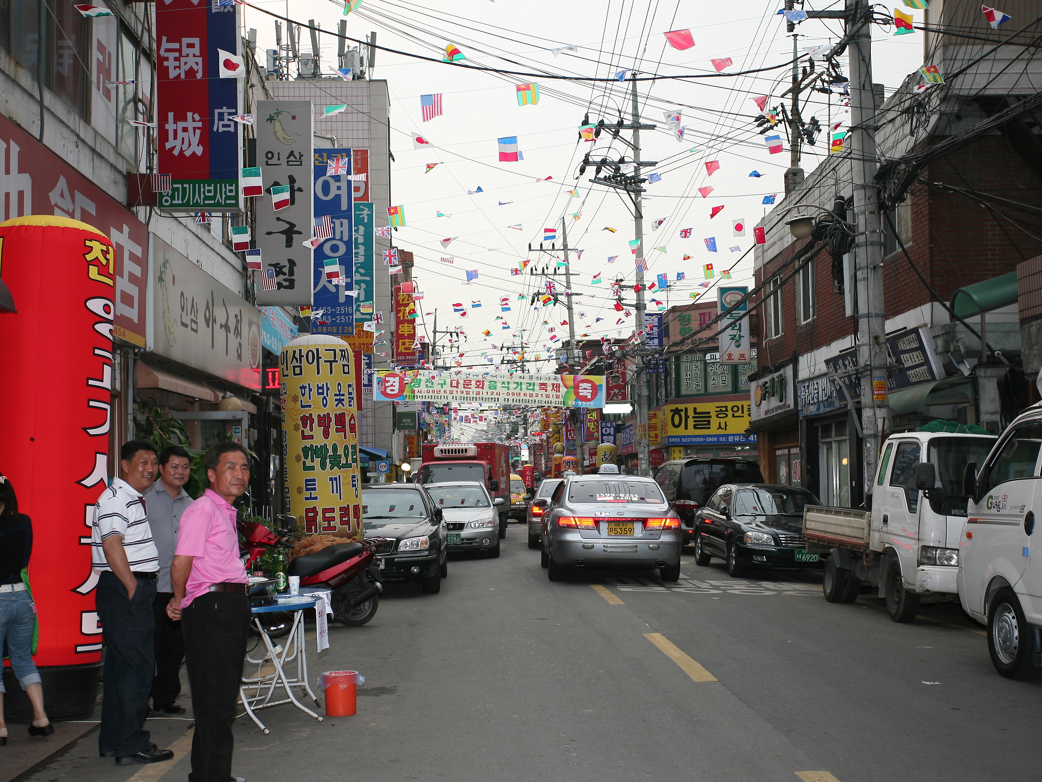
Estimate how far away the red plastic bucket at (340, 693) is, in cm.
707.0
